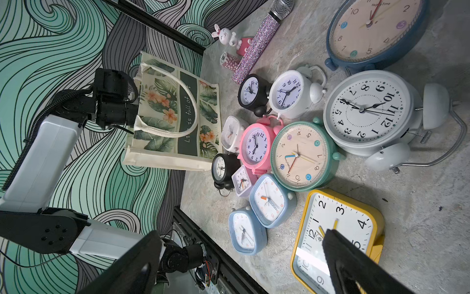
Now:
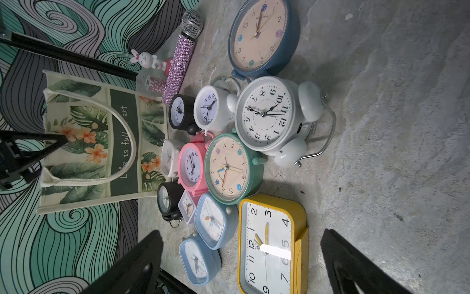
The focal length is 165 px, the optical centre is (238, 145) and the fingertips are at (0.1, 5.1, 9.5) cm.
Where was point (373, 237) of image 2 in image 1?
out of view
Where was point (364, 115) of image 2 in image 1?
out of view
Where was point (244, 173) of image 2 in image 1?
[320, 165]
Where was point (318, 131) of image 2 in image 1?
[428, 140]
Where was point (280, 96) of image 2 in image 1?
[389, 94]
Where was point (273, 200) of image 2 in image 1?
[347, 199]
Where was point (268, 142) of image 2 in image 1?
[362, 140]
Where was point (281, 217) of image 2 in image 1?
[357, 218]
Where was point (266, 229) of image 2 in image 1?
[334, 224]
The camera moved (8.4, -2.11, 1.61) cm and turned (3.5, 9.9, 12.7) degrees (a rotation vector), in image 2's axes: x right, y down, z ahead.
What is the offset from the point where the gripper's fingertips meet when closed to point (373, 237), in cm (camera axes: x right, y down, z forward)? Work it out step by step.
In image 1: out of view, so can't triangulate
Depth: about 19.6 cm
Right of the camera: about 16.0 cm
Down from the camera: about 10.2 cm
From the fingertips = (right, down, depth) - fingertips = (16.0, 10.2, 19.6) - (0.1, 5.1, 9.5) = (15.9, 5.1, 10.1) cm
Would closing now pinch that exact spot? no
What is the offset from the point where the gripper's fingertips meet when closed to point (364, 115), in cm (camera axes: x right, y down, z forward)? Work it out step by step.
In image 1: out of view, so can't triangulate
Depth: about 20.8 cm
Right of the camera: about 15.8 cm
Down from the camera: about -3.5 cm
From the fingertips = (right, down, depth) - fingertips = (15.8, -3.5, 20.8) - (0.1, 5.1, 9.5) = (15.7, -8.6, 11.3) cm
Would closing now pinch that exact spot? no
